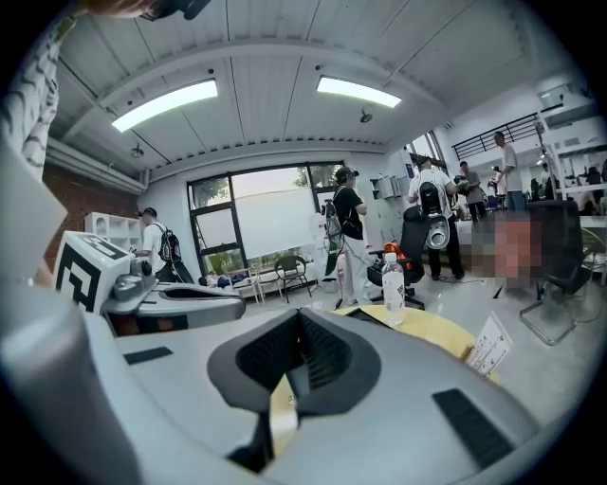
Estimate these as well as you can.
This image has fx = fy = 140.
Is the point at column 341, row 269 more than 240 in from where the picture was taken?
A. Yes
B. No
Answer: B
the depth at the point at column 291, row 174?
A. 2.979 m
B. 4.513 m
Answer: A
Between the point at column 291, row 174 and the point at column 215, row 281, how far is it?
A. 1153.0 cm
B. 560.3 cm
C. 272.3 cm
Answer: C
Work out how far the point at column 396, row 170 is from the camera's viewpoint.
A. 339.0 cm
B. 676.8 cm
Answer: A
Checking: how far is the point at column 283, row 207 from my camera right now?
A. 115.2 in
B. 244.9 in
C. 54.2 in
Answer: A
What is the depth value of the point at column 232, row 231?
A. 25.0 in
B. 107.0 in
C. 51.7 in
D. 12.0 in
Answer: B
